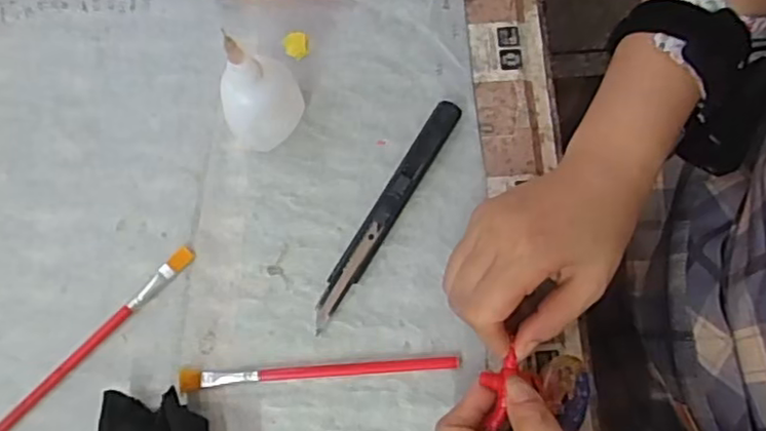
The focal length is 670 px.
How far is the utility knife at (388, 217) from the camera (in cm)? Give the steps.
Edges: (453, 102), (315, 325)
Actual size parallel to the image plane ≈ 14.8 cm
Size in pixels = √((453 − 315)² + (325 − 102)²) = 262 px
Distance = focal length × actual size ÷ size in pixels = 670 × 14.8 ÷ 262 = 37.8 cm
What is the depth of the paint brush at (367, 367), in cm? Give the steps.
Edges: (177, 380), (458, 367)
Actual size parallel to the image plane ≈ 15.3 cm
Size in pixels = √((458 − 177)² + (380 − 367)²) = 281 px
Distance = focal length × actual size ÷ size in pixels = 670 × 15.3 ÷ 281 = 36.5 cm
